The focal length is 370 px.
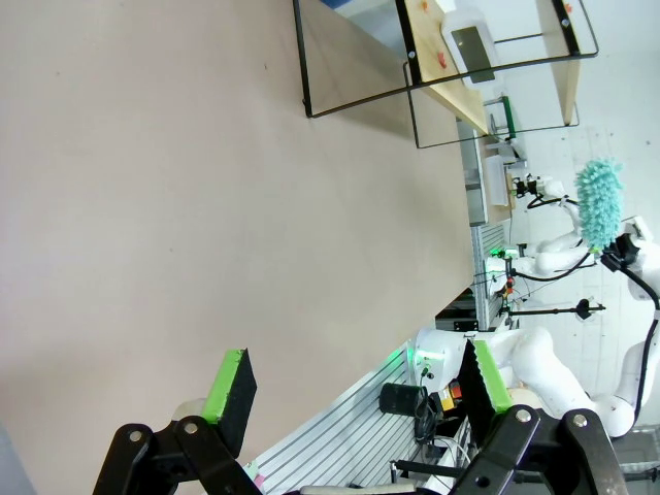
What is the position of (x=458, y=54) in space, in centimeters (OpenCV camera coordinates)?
(19.8, -30.8, 49.8)

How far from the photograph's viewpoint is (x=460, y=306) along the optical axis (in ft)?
7.533

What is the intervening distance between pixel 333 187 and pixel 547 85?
313.7cm

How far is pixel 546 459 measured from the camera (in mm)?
85

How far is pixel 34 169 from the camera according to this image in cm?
19.8

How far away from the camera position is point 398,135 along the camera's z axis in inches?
27.88

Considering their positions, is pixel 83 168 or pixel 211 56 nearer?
pixel 83 168

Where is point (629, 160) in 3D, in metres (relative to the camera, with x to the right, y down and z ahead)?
(2.592, -0.802, 2.418)

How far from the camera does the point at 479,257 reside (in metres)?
2.009

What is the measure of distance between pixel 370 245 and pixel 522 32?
8.943 ft

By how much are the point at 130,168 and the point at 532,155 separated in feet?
11.279

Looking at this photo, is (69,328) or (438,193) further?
(438,193)

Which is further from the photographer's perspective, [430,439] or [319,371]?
[430,439]

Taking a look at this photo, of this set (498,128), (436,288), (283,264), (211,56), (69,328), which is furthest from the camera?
(498,128)

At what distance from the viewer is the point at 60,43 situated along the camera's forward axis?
7.98 inches

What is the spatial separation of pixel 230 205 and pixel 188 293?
97 mm

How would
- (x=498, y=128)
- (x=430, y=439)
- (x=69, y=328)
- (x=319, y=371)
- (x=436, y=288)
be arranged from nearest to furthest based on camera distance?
(x=69, y=328) < (x=319, y=371) < (x=436, y=288) < (x=430, y=439) < (x=498, y=128)

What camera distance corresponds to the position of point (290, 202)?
1.411 feet

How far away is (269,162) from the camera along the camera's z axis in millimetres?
404

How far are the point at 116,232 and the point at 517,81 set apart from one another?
3.436 meters

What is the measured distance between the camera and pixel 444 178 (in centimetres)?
94.7

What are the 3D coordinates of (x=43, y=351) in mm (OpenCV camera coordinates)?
(-198, 68, 198)

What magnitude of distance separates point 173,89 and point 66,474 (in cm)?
33.7
